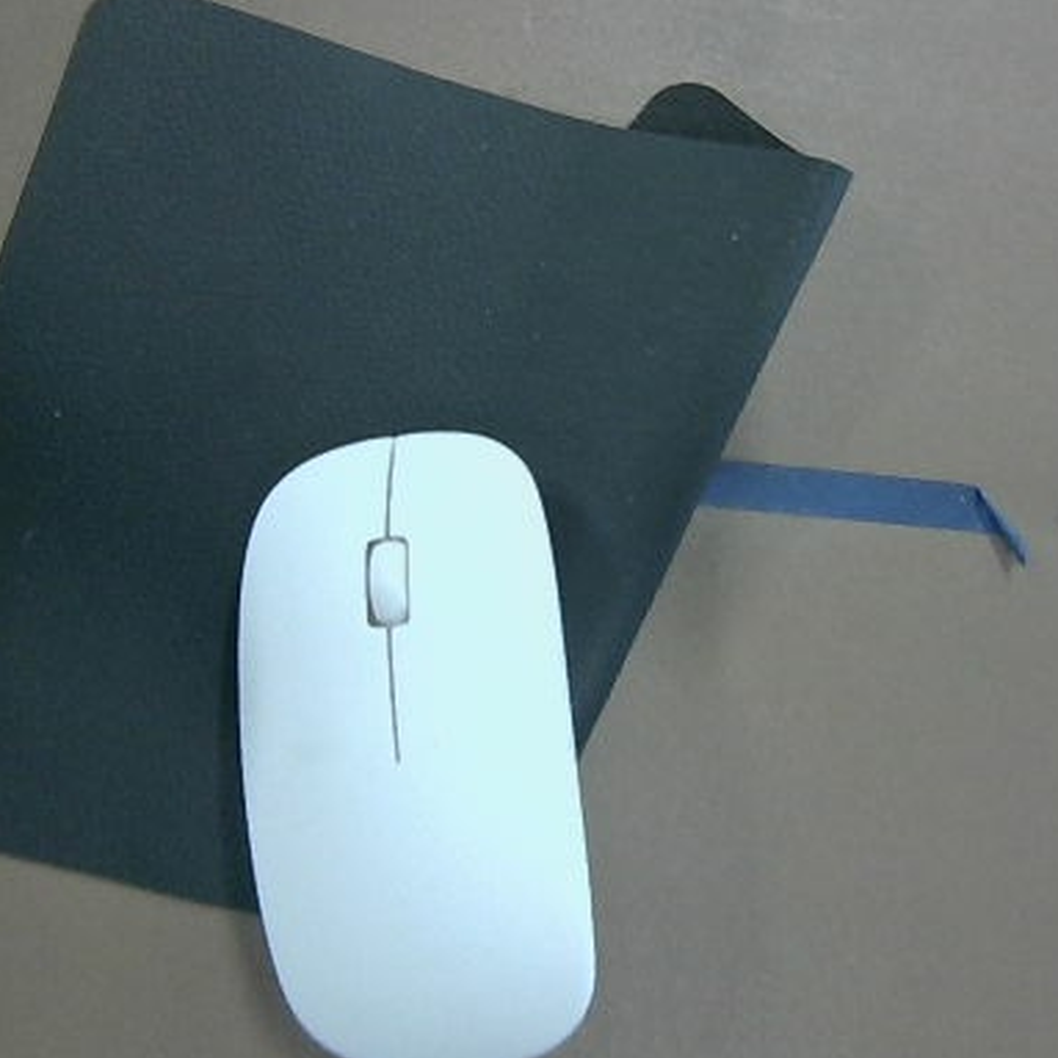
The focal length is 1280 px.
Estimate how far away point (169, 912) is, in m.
0.23
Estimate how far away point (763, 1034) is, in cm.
24.9
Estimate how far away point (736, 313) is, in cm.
25.2
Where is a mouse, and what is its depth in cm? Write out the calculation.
Location: (407, 727)
Edges: (244, 774), (573, 739)
Span in pixels = sqrt((573 - 244)**2 + (774 - 739)**2) = 331 px
Physical span ~ 5.9 cm
Distance = focal length * physical span / span in pixels = 1280 * 5.9 / 331 = 22.8 cm
